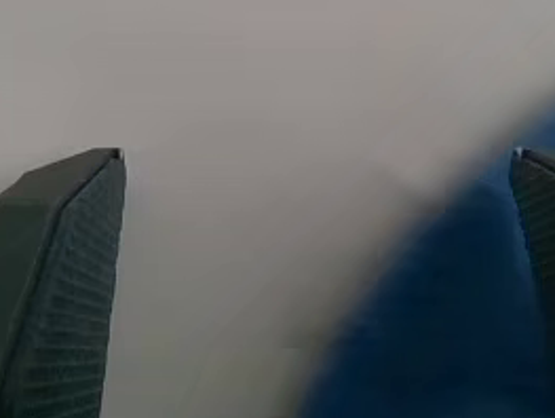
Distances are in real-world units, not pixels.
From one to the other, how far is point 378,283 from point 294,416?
0.019 meters

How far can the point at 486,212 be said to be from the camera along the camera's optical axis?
0.354 ft

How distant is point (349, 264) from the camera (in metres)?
0.100

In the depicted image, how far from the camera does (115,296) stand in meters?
0.091

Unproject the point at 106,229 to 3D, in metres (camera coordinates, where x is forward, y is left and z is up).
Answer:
(0.090, 0.019, -0.002)

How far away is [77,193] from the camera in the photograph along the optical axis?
0.264 feet

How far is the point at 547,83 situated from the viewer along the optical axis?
12.3 centimetres

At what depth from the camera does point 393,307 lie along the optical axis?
9.8 cm

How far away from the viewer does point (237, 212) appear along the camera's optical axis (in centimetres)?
10.1

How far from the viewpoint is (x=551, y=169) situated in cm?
8.8

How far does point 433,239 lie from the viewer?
0.104 metres

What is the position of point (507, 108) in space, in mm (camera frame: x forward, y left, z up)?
(118, -33, 14)

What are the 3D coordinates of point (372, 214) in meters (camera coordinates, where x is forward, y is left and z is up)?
(0.104, -0.012, 0.000)
